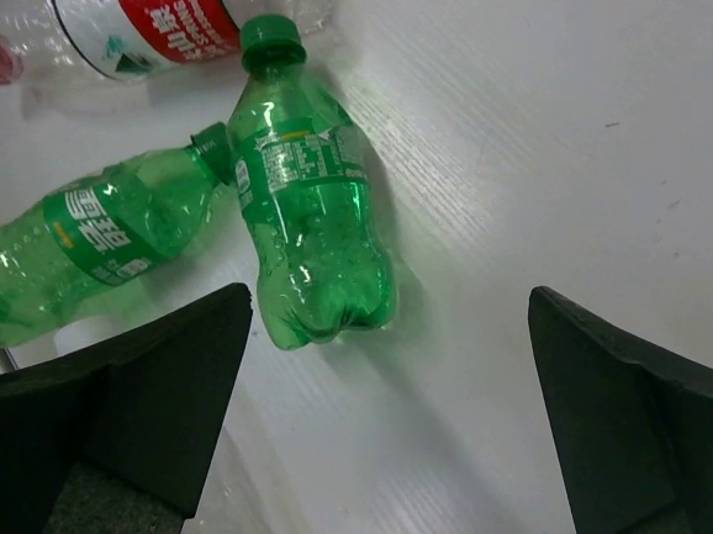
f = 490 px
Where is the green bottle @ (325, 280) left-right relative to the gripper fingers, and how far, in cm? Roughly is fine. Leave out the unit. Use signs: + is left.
3

